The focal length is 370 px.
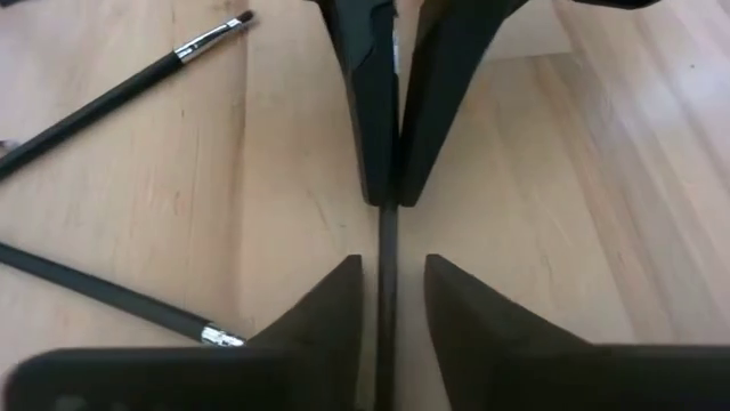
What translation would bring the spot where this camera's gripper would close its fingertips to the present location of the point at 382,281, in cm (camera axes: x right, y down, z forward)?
(-0.4, 0.4, 0.3)

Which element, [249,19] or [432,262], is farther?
[249,19]

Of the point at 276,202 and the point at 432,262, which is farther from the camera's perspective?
the point at 276,202

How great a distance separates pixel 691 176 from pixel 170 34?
20.9 cm

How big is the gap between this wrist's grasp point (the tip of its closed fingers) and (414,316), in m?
0.014

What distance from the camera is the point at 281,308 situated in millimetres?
110

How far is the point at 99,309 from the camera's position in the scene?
0.364ft

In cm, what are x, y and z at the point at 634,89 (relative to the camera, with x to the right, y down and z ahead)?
(10.5, -4.5, 14.1)

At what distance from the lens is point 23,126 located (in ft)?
0.461

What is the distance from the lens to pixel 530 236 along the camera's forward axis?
117mm

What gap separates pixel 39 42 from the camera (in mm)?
160

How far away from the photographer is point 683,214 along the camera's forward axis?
4.68 inches

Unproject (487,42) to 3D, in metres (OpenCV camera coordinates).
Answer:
(0.032, -0.042, 0.094)

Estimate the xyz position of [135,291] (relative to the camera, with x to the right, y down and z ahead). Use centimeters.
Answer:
(-7.0, 2.6, 11.3)

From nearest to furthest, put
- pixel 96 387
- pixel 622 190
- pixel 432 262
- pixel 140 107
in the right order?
1. pixel 96 387
2. pixel 432 262
3. pixel 622 190
4. pixel 140 107

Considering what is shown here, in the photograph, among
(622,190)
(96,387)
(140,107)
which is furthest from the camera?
(140,107)

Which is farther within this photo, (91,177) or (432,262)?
(91,177)

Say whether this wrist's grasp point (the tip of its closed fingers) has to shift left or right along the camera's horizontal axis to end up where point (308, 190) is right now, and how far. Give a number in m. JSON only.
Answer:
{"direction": "left", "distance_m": 0.029}

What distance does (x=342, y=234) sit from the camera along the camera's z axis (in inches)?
4.69

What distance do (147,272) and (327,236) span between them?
58 millimetres

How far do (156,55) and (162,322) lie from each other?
0.112m

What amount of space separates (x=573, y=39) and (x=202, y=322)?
17.5cm

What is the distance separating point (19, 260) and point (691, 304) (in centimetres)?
20.6

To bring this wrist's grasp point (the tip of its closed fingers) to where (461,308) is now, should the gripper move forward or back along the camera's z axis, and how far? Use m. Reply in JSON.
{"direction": "back", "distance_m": 0.032}

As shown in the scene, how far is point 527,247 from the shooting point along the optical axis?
116 millimetres

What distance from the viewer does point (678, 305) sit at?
0.107 m

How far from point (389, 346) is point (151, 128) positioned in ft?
0.384
